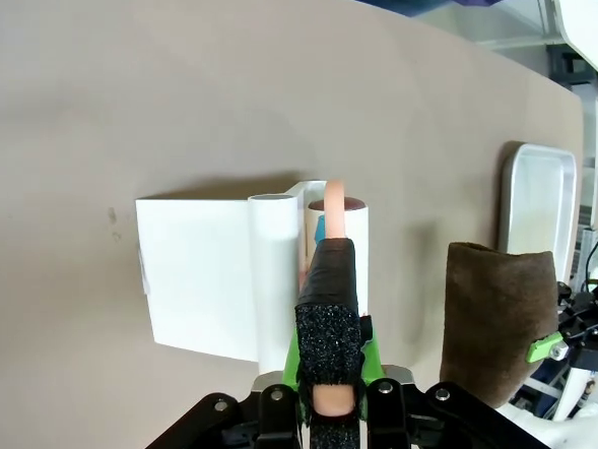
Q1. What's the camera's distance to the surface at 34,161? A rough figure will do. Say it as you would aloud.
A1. Seven inches.

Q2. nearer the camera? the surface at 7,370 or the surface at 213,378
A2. The surface at 7,370.

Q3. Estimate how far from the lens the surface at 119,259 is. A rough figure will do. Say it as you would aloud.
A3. Nine inches.

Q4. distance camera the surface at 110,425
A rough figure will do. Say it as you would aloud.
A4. Nine inches.

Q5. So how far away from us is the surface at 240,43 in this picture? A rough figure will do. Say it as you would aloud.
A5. Ten inches.

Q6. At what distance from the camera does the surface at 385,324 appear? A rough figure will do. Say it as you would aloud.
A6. Fifteen inches.

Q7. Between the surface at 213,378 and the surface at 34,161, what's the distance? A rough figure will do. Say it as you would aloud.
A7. Eight inches.

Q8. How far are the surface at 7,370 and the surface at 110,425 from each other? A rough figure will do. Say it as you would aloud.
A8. Four inches.

